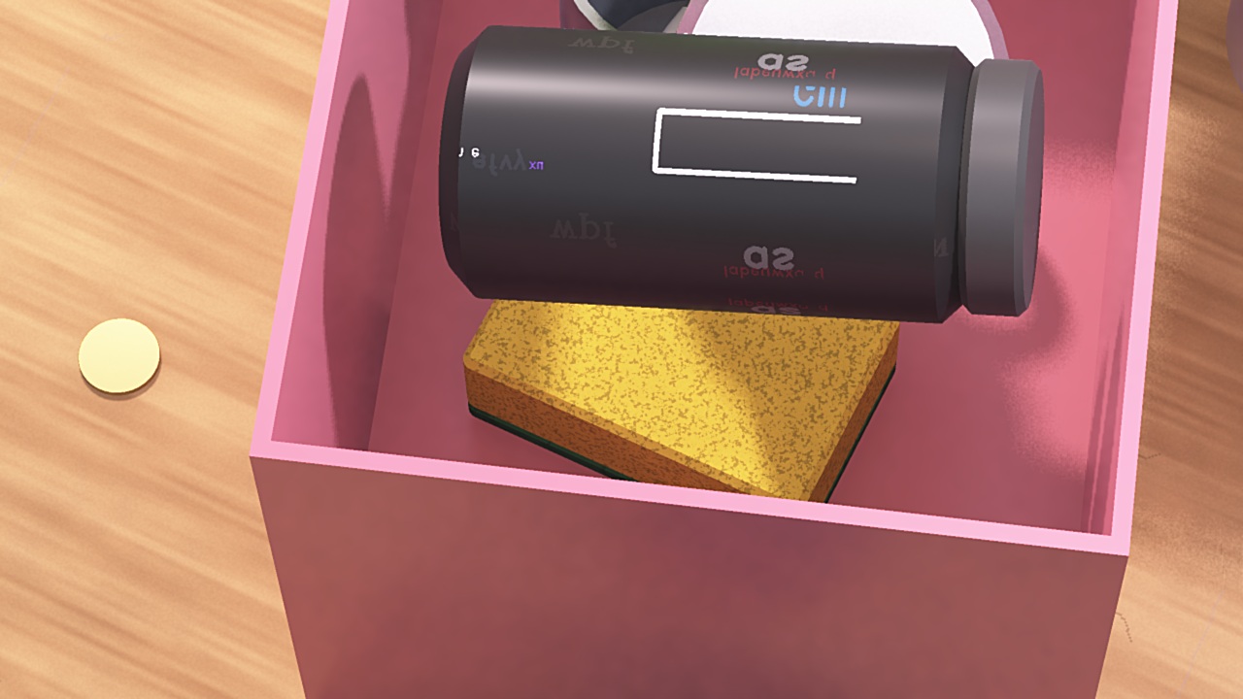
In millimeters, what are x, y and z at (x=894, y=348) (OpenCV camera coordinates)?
(72, 0, 1171)

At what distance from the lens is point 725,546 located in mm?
1017

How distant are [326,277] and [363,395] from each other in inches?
3.96

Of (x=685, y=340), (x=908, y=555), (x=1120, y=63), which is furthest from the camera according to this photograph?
(x=1120, y=63)

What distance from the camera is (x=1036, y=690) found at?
107.6 cm

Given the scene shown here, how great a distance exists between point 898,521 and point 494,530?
9.7 centimetres

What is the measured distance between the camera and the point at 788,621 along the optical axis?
105.6 centimetres

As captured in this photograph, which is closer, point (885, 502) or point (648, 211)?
point (648, 211)

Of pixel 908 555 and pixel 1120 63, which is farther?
pixel 1120 63

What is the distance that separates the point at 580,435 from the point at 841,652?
0.122 meters

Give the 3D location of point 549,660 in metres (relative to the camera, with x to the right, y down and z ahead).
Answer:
(-0.018, 0.077, 1.101)

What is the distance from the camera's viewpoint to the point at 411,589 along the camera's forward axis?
1069 millimetres

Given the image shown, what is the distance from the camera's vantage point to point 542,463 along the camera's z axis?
1.185 m

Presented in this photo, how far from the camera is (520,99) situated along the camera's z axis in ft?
3.384

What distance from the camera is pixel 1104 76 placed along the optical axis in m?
1.232

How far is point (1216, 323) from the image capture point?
1.203m

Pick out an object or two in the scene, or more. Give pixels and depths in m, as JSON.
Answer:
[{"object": "sponge", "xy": [684, 392], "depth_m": 1.151}]
